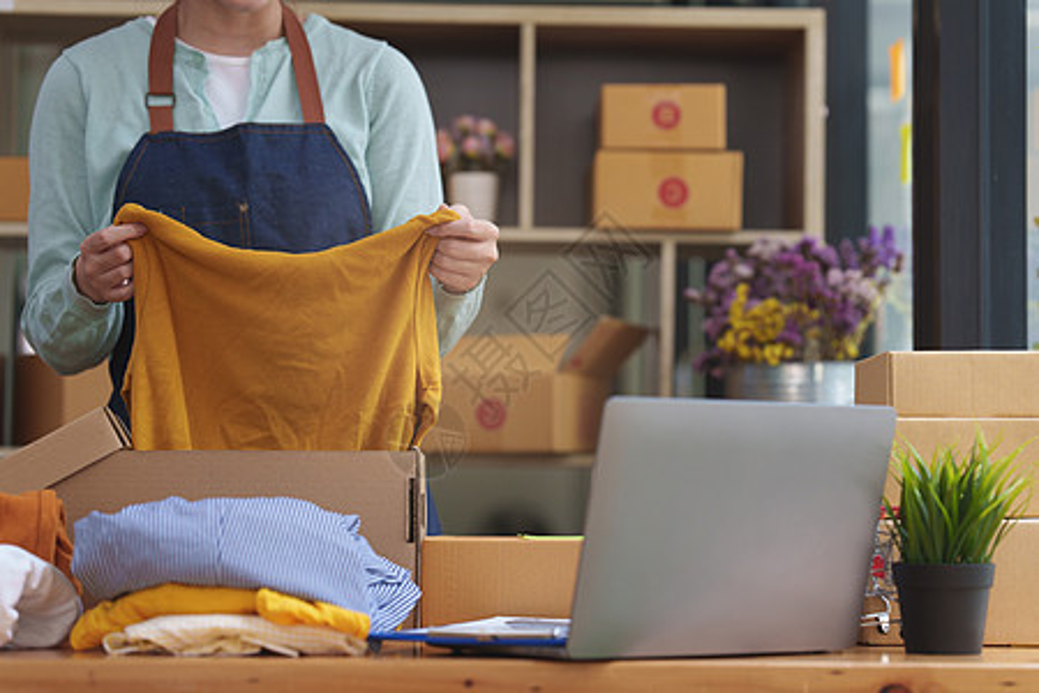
For the metal flower vase at (793, 382) and the mint green shirt at (118, 121), which is farther from the camera?
the metal flower vase
Are the camera and the cardboard parcel at (529, 391) separated by more than 20 feet? Yes or no?
no
Camera distance of the silver laptop at (716, 532)?
approx. 5.0 feet
Compare the depth of the spot at (141, 384) and the spot at (645, 287); which is closer to the camera?
the spot at (141, 384)
Estimate how far from the lens the spot at (779, 449) is.
approx. 5.1 feet
Depth of the spot at (892, 287) from the viewer?
approx. 11.0 feet
